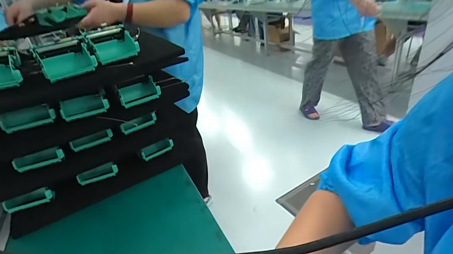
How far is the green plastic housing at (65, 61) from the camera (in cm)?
37.8
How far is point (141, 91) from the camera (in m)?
0.441
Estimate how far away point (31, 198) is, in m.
0.429
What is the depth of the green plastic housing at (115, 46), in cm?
42.4
